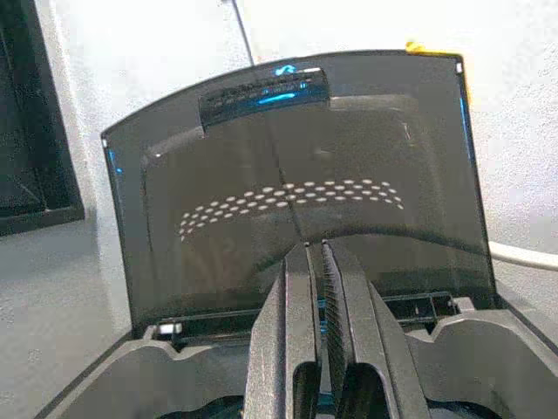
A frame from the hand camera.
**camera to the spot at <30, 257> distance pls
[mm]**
514 millimeters.

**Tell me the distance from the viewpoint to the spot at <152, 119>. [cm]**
43.6 centimeters.

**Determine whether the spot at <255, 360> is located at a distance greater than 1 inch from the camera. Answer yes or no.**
Yes.

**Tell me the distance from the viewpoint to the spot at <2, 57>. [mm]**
556 millimeters.

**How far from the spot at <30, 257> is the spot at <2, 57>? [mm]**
322 millimeters.

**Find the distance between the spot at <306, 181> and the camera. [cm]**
40.8 centimeters.

